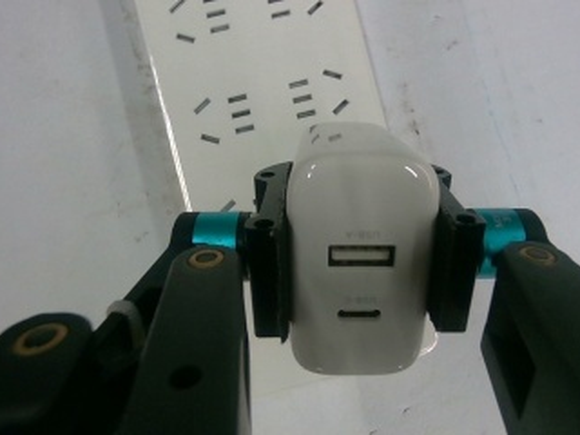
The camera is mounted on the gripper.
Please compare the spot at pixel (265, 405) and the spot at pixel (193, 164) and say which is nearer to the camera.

spot at pixel (193, 164)

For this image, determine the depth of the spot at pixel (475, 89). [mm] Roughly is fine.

185

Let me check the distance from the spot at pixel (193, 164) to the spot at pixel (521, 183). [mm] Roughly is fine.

152

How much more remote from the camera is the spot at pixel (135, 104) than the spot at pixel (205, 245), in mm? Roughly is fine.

109

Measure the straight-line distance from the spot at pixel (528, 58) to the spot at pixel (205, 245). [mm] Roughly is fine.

188

